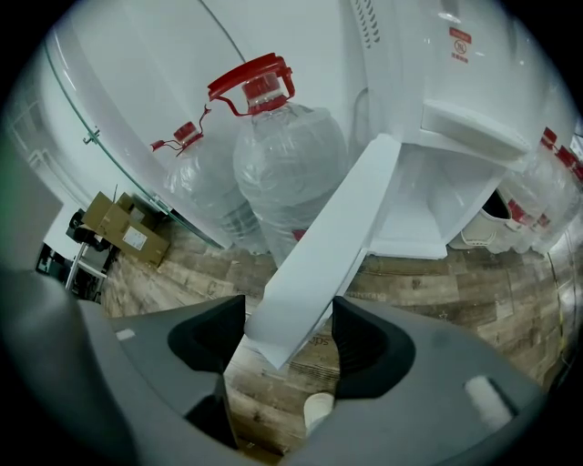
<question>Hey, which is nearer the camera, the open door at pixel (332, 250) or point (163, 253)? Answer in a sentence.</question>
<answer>I'd say the open door at pixel (332, 250).</answer>
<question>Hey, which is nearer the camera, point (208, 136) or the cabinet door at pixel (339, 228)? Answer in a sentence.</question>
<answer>I'd say the cabinet door at pixel (339, 228).</answer>
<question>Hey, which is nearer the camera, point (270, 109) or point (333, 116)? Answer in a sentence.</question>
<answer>I'd say point (270, 109).</answer>
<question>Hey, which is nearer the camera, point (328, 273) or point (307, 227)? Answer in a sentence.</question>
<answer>I'd say point (328, 273).</answer>
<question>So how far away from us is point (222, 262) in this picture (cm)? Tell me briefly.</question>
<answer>Maybe 64.8 cm.</answer>
